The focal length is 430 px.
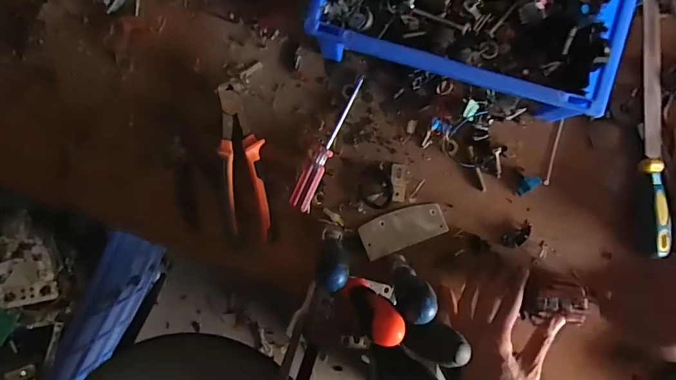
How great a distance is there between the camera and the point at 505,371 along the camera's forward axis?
43.0cm

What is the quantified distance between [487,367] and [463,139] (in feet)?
0.823

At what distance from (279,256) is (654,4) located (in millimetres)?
522

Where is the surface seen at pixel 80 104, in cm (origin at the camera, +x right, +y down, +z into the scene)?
(-30.9, -10.3, 51.7)

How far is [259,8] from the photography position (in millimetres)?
512

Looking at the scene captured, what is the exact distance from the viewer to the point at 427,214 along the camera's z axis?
1.682 feet

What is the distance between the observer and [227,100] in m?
0.502

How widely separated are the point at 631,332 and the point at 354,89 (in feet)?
1.417

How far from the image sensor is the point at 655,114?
0.487 meters

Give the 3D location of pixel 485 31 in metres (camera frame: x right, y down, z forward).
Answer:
(0.160, -0.172, 0.468)

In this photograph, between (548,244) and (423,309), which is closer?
(423,309)

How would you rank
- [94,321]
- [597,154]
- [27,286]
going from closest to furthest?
[597,154] < [27,286] < [94,321]

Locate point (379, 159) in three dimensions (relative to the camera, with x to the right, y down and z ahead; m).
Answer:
(0.050, -0.037, 0.518)

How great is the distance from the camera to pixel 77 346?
3.164 feet

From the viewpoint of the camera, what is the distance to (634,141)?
0.496 metres

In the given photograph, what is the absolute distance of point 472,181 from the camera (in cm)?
51.1

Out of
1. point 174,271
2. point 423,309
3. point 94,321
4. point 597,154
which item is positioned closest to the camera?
point 423,309

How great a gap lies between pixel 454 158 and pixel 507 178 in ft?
0.224

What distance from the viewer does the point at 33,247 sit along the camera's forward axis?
810mm

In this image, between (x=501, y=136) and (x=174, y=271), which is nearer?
(x=501, y=136)

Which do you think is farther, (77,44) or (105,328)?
(105,328)

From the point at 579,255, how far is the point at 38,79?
0.678 metres

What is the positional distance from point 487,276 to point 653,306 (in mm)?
193
